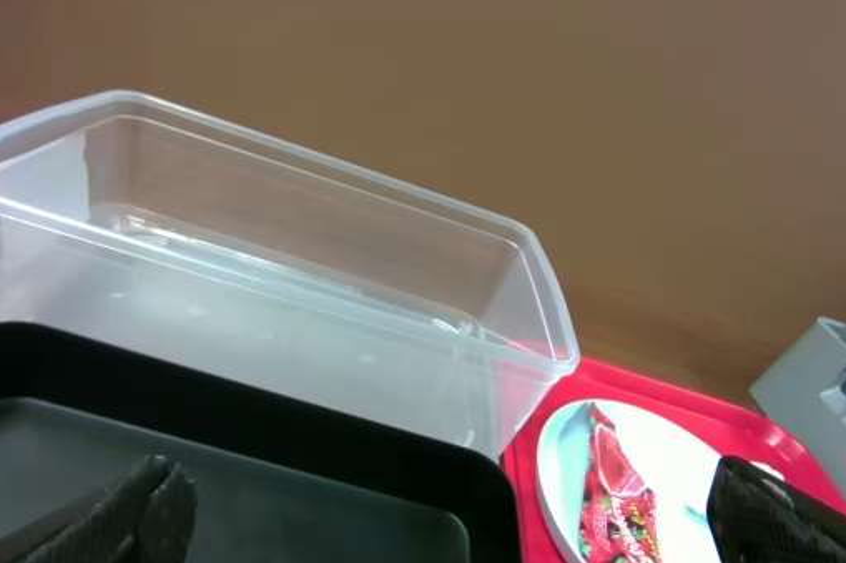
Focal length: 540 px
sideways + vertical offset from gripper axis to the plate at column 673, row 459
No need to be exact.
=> right 7 in and down 8 in
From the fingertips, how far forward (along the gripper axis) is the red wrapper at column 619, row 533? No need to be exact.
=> 6 in
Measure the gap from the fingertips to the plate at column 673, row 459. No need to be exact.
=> 14 in
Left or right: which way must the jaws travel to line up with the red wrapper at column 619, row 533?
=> right
